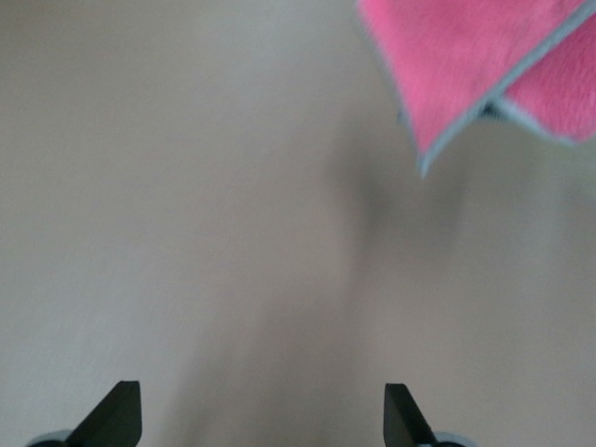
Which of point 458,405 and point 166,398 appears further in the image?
point 458,405

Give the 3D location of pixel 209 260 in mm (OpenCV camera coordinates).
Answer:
(-77, 32, 356)

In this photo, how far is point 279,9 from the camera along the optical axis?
48.6 cm

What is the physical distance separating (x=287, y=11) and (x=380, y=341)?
1.259 feet

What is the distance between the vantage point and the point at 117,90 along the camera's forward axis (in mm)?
386

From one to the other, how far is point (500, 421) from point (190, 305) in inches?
12.13

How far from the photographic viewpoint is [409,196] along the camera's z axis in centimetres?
44.7

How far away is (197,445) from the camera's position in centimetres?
30.2

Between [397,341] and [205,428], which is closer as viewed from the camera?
[205,428]

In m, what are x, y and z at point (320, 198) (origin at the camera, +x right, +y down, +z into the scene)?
(0.022, -0.024, 0.412)

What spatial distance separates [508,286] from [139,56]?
44.9cm

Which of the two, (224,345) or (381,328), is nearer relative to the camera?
(224,345)

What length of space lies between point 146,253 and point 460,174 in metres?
0.352

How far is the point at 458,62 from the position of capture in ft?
0.631

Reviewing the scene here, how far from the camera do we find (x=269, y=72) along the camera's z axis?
448mm

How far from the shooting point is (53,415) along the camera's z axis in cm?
28.1

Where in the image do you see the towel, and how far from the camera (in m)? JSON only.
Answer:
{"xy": [479, 51], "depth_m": 0.188}

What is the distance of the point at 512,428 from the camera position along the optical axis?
386mm
